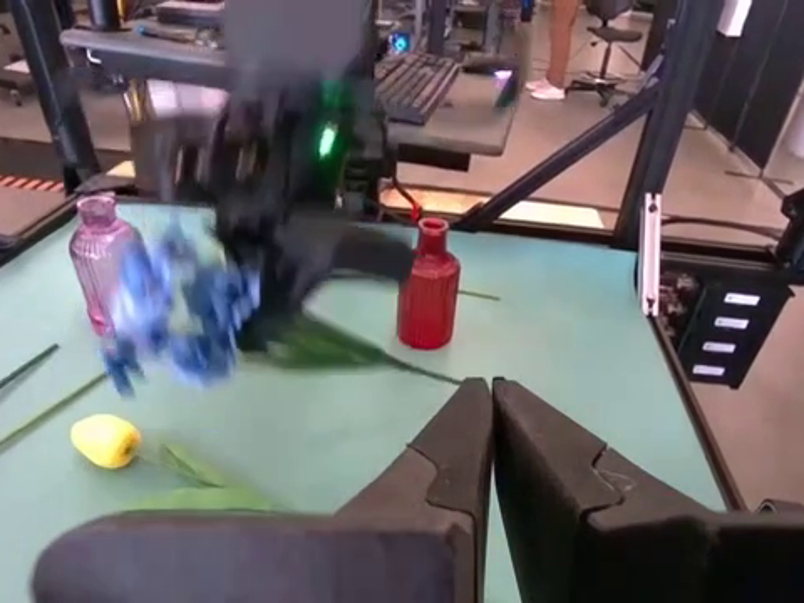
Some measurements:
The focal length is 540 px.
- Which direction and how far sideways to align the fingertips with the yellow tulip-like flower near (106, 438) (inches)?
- 10.0 inches left
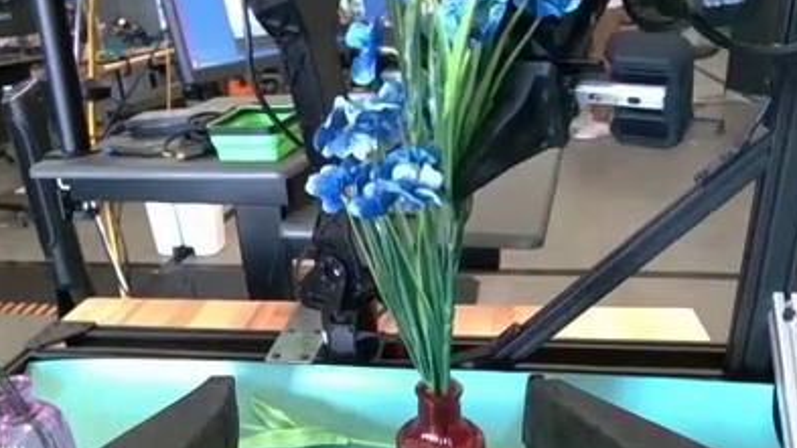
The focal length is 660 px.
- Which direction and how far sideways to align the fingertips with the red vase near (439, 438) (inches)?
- 2.4 inches right
